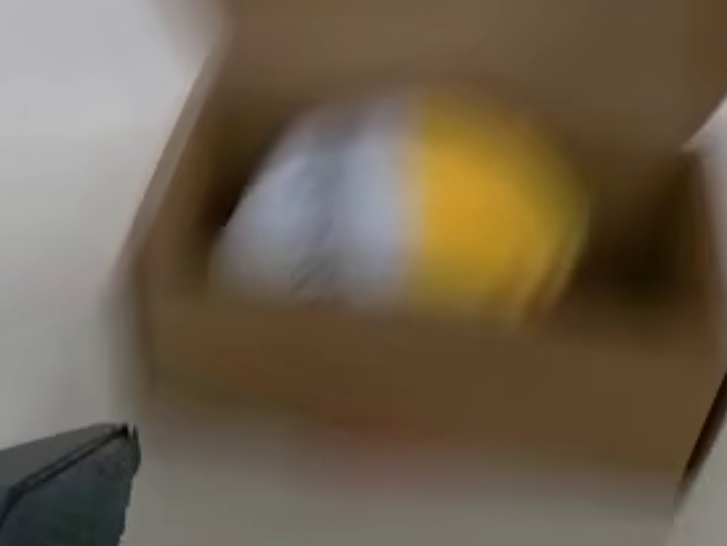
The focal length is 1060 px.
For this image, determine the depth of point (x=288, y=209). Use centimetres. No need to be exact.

~28 centimetres.

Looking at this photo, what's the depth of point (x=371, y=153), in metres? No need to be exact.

~0.28 metres.

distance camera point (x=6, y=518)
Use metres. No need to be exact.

~0.07 metres.

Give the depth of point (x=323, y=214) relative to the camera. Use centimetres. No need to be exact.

~27 centimetres.

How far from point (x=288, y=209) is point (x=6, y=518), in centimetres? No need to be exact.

~21 centimetres.

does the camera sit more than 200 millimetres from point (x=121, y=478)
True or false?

False.

